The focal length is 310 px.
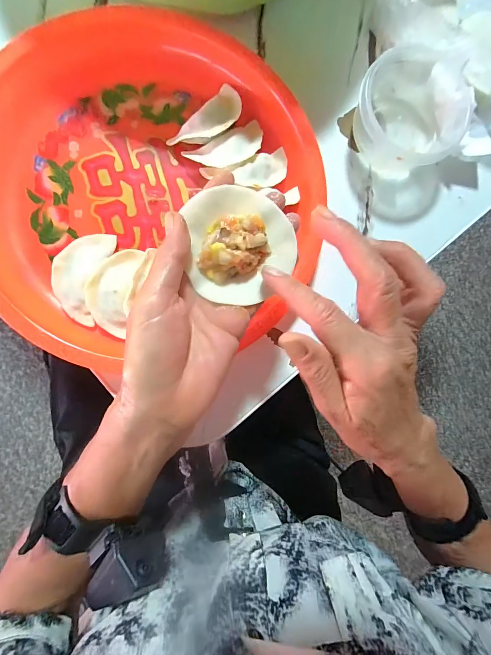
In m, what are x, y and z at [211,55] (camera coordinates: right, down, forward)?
(-0.030, -0.240, 0.276)

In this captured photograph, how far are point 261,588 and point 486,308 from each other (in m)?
1.162

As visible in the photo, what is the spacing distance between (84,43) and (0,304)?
0.719 feet

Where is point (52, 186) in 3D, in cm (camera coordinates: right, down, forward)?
(-16.7, -12.1, 26.9)

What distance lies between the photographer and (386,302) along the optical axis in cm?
16.7

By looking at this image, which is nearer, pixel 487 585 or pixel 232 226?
pixel 232 226

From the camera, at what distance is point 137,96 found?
27.8 cm

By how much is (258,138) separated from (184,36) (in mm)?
103

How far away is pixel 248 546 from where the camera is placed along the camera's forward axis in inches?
8.84

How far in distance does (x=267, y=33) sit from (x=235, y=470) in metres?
0.442

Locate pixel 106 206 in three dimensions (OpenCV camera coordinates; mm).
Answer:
(-122, -106, 274)

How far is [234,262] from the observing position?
197mm

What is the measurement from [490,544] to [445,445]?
0.902m

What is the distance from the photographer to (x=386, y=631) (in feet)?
0.589

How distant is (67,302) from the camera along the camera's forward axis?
26.0 cm

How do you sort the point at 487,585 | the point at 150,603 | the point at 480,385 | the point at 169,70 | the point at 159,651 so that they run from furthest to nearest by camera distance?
the point at 480,385, the point at 169,70, the point at 487,585, the point at 150,603, the point at 159,651

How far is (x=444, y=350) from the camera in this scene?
1016mm

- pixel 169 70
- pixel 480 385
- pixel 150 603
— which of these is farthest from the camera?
pixel 480 385

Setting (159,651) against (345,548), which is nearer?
(159,651)

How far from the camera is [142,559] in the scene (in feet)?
0.640

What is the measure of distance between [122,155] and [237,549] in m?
0.330

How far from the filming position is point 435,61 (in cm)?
29.9

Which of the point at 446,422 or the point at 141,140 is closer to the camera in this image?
the point at 141,140
